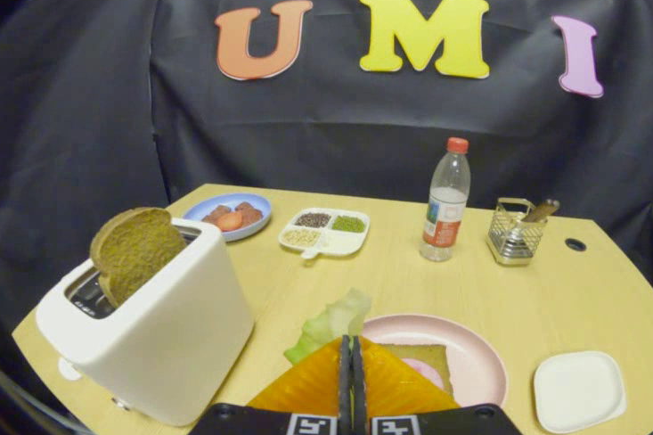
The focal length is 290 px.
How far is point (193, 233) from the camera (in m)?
0.244
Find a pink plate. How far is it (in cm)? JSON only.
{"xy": [477, 369], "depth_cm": 25.7}
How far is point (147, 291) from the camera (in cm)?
15.3
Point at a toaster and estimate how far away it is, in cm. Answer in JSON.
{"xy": [156, 347], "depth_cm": 14.6}
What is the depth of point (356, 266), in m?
0.460
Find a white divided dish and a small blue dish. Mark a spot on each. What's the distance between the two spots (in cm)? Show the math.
White divided dish: at (314, 240), depth ≈ 50.3 cm
Small blue dish: at (227, 200), depth ≈ 62.5 cm
Gap in the image plane ≈ 25.3 cm
Depth gap = 62.5 - 50.3 = 12.2 cm
Total distance = √(gap in the image plane² + depth gap²) = √(25.3² + 12.2²) = 28.1 cm
